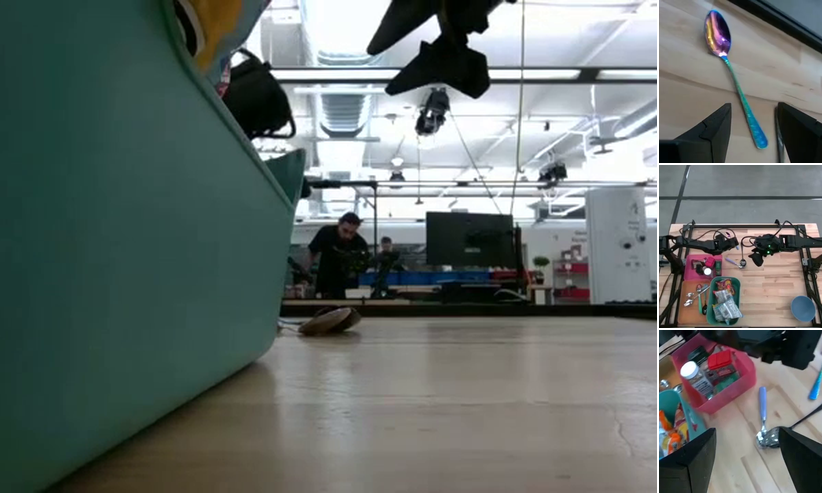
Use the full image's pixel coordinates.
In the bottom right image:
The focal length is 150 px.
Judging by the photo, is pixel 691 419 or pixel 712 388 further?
pixel 712 388

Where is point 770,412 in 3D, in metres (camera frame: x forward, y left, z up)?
(0.366, -0.075, -0.003)

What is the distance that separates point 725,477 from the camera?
1.126 feet

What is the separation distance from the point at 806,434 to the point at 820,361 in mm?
191

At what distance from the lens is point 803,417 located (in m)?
0.337

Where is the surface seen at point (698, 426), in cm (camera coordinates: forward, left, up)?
(34.3, 9.8, -3.5)

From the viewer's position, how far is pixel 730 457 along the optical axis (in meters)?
0.356

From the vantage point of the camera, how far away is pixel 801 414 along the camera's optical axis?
13.42 inches

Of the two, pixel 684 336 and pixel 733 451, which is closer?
pixel 733 451

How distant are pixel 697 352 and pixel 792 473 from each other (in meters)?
0.418

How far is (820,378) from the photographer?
356 mm

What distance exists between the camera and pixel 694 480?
6.8 centimetres

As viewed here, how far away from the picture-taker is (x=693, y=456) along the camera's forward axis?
0.066m

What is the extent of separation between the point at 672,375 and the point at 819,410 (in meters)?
0.488

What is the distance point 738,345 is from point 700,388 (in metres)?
0.205

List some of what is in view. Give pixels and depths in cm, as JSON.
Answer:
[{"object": "blue-handled spoon", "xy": [762, 411], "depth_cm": 36.6}, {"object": "black-handled spoon", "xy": [810, 414], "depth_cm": 33.3}]

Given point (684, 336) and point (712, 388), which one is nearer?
point (712, 388)

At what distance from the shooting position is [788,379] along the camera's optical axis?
38.5 cm
